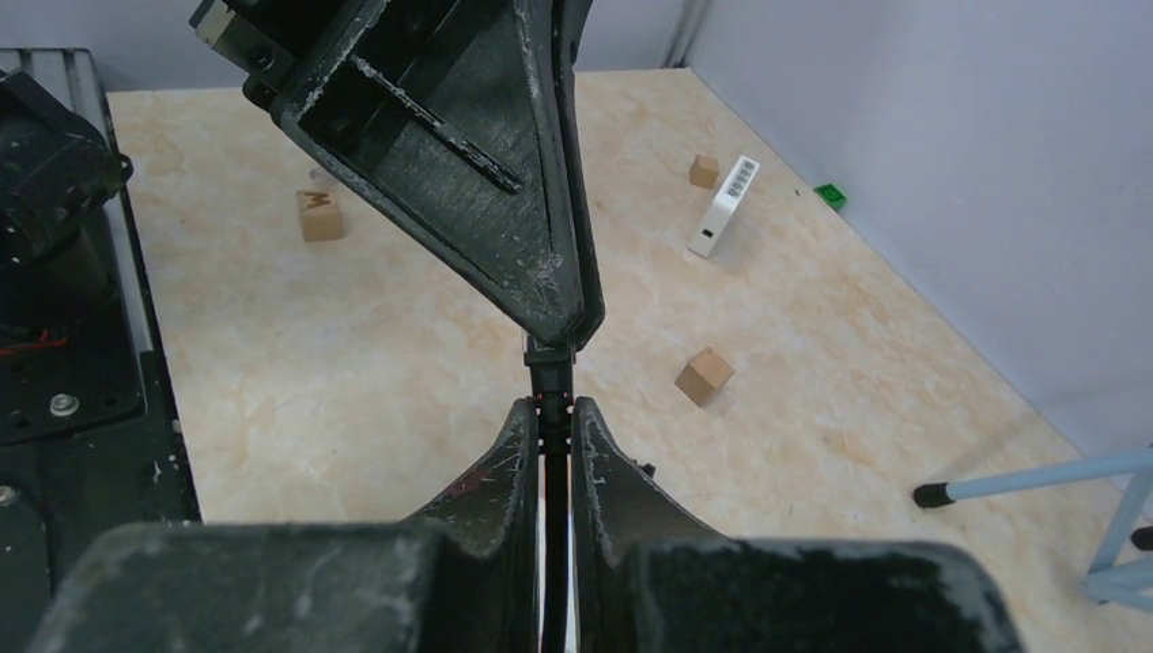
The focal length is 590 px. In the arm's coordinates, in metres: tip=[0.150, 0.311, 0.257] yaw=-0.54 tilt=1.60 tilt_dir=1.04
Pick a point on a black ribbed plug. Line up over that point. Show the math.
Black ribbed plug: at (548, 382)
Where the gripper would land: (561, 411)
Error right in the picture ≈ -0.006 m
Error up in the picture ≈ -0.001 m
Picture right, in the arm's axes = (cos(yaw), sin(yaw)) = (cos(-0.54), sin(-0.54)) = (0.858, -0.514)
Picture up, in the arm's axes = (-sin(yaw), cos(yaw)) = (0.514, 0.858)
Move = error right * picture right + error up * picture up = -0.006 * (0.858, -0.514) + (-0.001) * (0.514, 0.858) = (-0.006, 0.002) m
Target = tip + move = (0.150, 0.311) + (-0.006, 0.002) = (0.144, 0.313) m
Length of the move = sqrt((-0.006)^2 + 0.002^2) = 0.006 m
Lined up already (within 0.02 m)? 0.006 < 0.02, so yes
